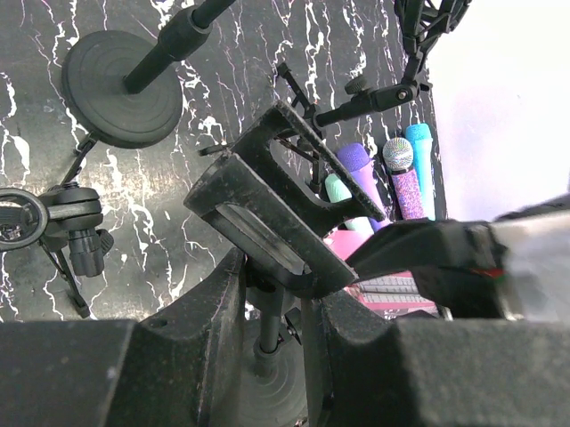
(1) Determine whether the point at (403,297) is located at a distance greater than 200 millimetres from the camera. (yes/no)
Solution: yes
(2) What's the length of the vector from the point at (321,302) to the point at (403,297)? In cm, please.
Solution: approximately 35.5 centimetres
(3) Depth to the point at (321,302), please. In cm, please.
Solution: approximately 9.1 centimetres
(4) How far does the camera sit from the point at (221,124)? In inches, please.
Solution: approximately 16.1 inches
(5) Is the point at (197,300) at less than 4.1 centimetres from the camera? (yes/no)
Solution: no
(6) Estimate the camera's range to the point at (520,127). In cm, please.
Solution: approximately 67.7 centimetres
